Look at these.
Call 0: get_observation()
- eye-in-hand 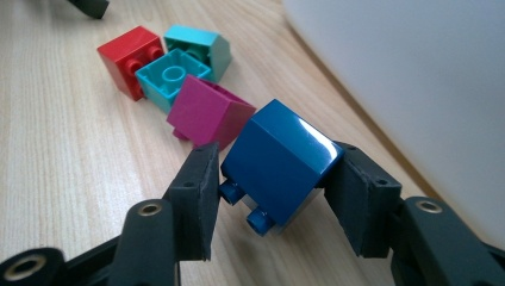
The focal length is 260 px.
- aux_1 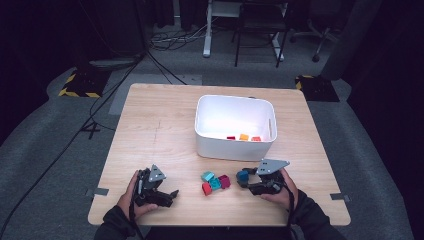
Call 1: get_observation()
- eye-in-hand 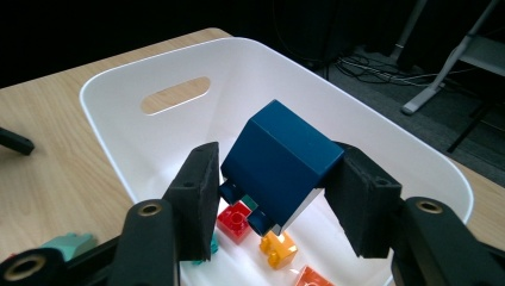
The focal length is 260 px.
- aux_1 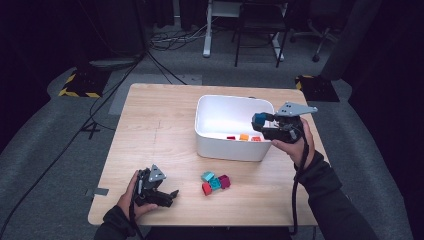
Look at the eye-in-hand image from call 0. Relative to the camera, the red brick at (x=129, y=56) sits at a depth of 5.7 inches.
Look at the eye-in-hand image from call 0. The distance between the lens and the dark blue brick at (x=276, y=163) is 3.3 inches.
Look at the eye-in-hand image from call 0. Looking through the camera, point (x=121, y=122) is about 6.2 inches away.
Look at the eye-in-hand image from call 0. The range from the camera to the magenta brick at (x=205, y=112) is 5.0 inches.
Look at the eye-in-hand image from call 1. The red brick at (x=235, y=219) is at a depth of 10.5 inches.
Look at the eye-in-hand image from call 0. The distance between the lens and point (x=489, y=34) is 3.1 inches.
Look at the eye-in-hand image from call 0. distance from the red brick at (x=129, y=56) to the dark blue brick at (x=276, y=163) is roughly 4.5 inches
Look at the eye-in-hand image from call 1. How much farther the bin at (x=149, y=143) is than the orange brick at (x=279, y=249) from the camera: 1.8 inches.
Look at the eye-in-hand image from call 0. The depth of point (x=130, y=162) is 5.5 inches.
